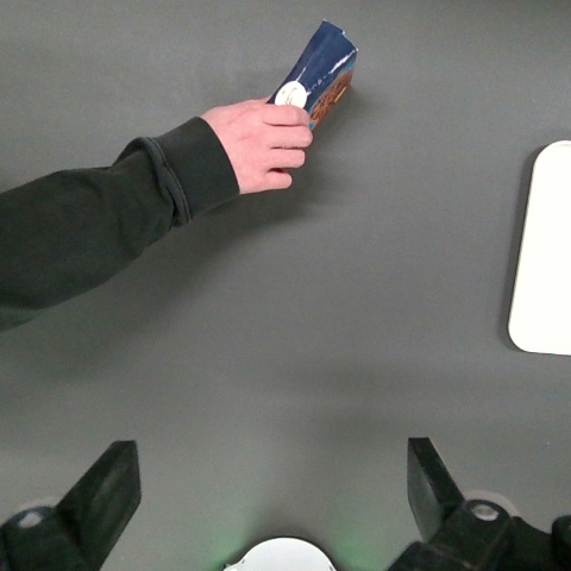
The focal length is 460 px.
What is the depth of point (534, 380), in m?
0.587
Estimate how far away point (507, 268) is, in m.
0.544
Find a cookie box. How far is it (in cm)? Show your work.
Pixel: (322, 74)
Endpoints: (299, 106), (347, 38)
Span in the image = sqrt((347 - 299)**2 + (106 - 38)**2) = 83 px
Physical span ~ 6.9 cm
Distance from the camera = focal length * physical span / span in the image = 460 * 6.9 / 83 = 38.2 cm
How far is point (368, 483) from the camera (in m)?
0.637
